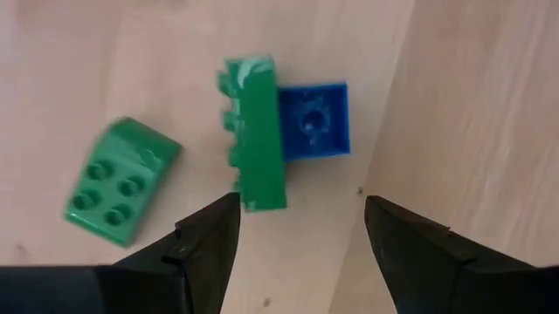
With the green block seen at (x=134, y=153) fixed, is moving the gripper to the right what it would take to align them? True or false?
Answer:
false
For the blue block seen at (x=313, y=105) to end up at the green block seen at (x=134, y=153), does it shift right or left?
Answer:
left
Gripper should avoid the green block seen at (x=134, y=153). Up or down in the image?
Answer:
down
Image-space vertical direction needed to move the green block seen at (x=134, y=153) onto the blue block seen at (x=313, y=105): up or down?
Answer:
up
